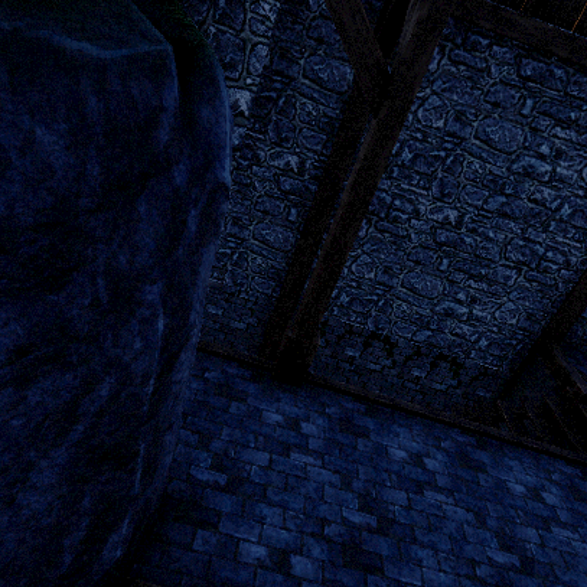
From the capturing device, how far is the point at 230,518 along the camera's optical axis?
13.7 feet

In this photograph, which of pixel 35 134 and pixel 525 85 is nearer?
pixel 35 134

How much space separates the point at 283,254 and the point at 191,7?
453 cm

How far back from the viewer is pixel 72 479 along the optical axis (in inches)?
118

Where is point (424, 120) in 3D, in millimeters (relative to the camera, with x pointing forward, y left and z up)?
(7381, -2161, 2863)

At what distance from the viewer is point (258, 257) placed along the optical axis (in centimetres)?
884

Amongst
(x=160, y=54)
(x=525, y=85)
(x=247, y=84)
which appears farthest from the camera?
(x=525, y=85)

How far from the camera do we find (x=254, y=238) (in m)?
8.65

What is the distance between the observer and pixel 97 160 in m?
2.61

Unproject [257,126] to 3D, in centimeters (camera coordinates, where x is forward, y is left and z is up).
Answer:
(761, 61, 284)

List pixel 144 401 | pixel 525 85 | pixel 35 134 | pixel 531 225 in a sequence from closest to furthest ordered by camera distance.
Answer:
1. pixel 35 134
2. pixel 144 401
3. pixel 525 85
4. pixel 531 225

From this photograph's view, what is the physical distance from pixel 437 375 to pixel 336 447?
17.7ft

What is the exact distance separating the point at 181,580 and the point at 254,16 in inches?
235

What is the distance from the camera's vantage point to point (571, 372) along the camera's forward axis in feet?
27.3

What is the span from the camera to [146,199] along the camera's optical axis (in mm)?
2908

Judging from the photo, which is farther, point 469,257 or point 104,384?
point 469,257

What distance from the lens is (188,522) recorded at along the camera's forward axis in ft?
13.2

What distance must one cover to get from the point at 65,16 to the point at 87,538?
321 cm

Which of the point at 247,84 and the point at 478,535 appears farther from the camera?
the point at 247,84

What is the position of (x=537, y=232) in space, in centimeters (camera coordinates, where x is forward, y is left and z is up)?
(822, -439, 111)

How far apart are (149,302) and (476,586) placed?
3905 millimetres

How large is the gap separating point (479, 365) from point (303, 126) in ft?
20.0

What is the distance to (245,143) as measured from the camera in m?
7.77
